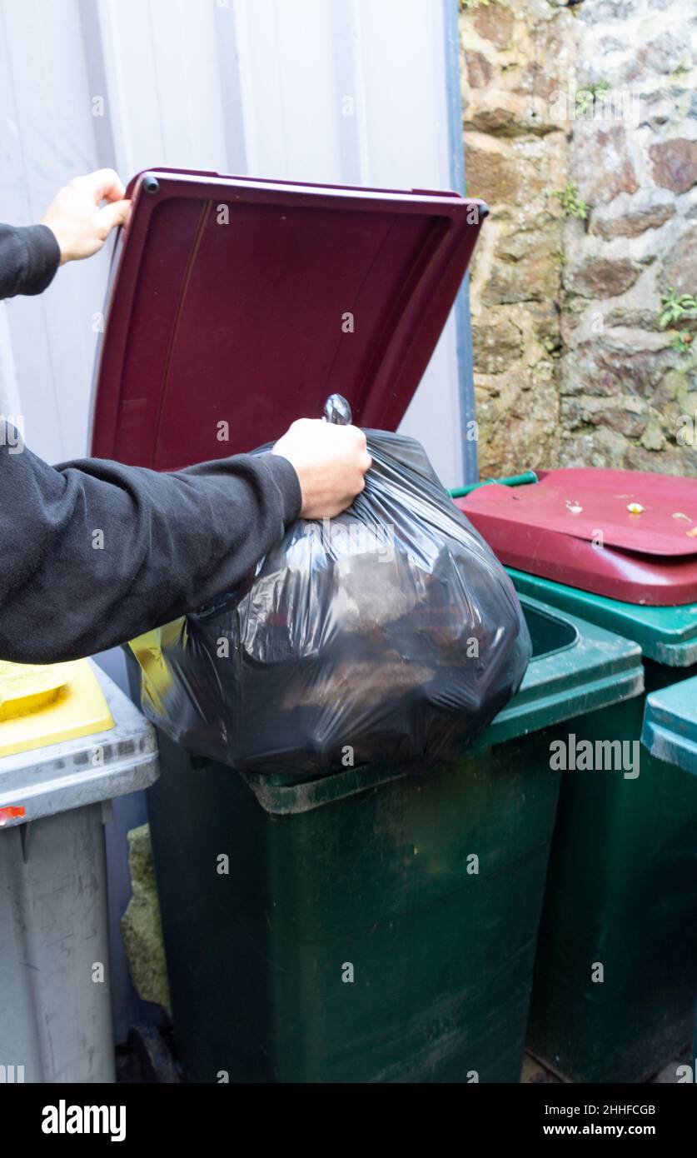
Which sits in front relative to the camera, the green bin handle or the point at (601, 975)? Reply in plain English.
It looks like the point at (601, 975) is nearer.

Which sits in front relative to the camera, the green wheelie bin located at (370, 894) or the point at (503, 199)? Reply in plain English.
It looks like the green wheelie bin located at (370, 894) is nearer.

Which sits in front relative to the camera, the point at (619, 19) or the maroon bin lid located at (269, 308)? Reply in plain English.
It looks like the maroon bin lid located at (269, 308) is nearer.

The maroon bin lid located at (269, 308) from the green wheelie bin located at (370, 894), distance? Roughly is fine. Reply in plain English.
It comes to 0.7 m.

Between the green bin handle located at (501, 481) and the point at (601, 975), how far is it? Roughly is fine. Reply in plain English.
~0.8 m

